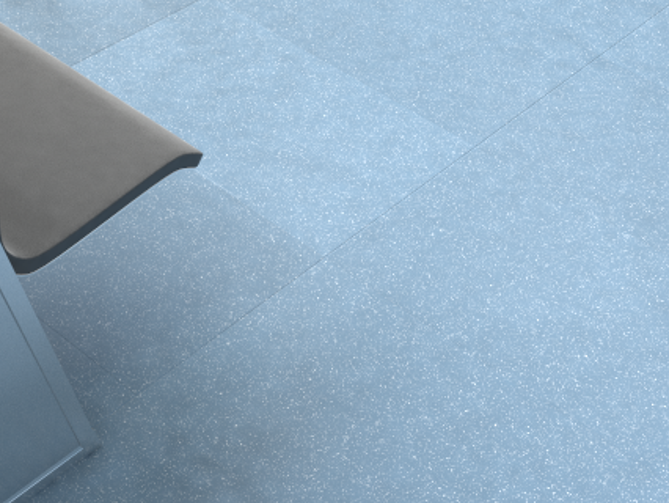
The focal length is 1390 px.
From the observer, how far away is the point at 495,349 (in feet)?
8.05

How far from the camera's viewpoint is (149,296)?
242 cm

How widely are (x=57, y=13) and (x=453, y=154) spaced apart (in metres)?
0.93

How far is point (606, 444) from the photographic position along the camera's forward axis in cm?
233

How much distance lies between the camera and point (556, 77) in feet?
10.2

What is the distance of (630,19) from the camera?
10.9 feet

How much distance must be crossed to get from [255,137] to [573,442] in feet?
2.93

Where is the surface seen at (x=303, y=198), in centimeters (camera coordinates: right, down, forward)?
(-6, -10, 268)

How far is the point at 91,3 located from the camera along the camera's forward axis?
3.07 m

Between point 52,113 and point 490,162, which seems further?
point 490,162

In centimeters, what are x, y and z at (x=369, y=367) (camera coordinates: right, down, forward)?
(6, 19, 238)

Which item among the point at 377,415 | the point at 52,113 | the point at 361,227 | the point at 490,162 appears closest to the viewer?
the point at 52,113

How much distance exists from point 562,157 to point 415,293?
55cm

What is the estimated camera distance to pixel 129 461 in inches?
84.6

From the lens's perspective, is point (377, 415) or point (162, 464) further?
point (377, 415)

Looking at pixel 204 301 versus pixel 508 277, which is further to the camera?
pixel 508 277

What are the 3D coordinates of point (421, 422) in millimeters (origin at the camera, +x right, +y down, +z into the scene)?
(138, 275, 2306)

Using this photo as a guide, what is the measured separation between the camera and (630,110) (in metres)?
3.05

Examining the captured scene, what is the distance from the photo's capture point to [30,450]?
2.00 meters

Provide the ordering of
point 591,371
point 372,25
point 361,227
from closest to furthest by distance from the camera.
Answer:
point 591,371 < point 361,227 < point 372,25

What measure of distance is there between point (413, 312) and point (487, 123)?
0.61m

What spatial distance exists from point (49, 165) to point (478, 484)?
0.83 meters

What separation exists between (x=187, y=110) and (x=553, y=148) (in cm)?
75
